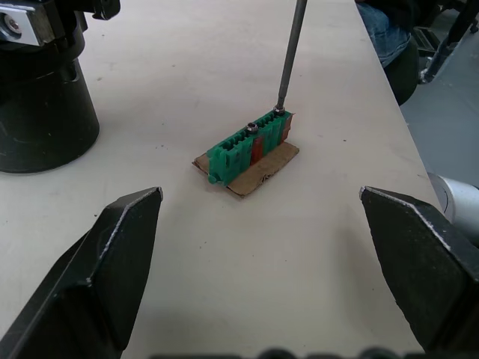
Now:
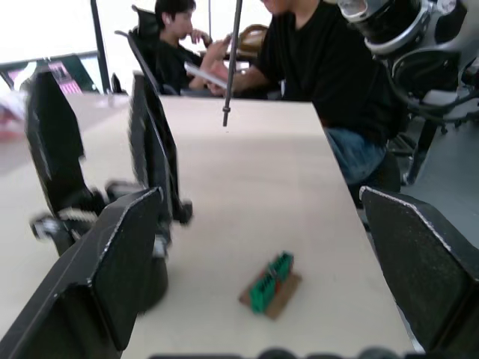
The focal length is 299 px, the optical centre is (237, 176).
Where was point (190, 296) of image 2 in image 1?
[120, 156]
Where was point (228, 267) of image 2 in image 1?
[186, 122]
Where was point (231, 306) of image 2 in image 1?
[181, 172]
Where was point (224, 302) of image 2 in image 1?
[171, 167]
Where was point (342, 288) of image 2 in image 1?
[352, 162]
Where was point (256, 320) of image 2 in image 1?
[215, 195]
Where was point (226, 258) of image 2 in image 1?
[185, 111]
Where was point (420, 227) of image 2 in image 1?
on the gripper
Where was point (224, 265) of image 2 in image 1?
[181, 119]
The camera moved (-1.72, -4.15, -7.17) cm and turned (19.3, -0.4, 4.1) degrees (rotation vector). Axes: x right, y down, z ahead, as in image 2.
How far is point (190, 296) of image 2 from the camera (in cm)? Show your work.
Match in image 1: (120, 156)
Lens distortion: small
Without the rotation = (120, 156) rotated by (-19.3, 0.4, -4.1) degrees = (120, 267)
Disparity in x = 120 - 190 = -70 px
Pixels from centre = 120 - 237 = -117 px
Depth = (focal length × move right - pixels from centre × move ahead) / disparity = (299 × (-1.72) - (-117) × (-7.17)) / (-70) = (-514.28 - 838.89) / (-70) = -1353.17 / (-70) = 19.3 cm
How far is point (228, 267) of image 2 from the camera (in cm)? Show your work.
Match in image 1: (186, 122)
Lens distortion: small
Without the rotation = (186, 122) rotated by (-19.3, 0.4, -4.1) degrees = (188, 227)
Disparity in x = 188 - 228 = -40 px
Pixels from centre = 188 - 237 = -49 px
Depth = (focal length × move right - pixels from centre × move ahead) / disparity = (299 × (-1.72) - (-49) × (-7.17)) / (-40) = (-514.28 - 351.33) / (-40) = -865.61 / (-40) = 21.6 cm
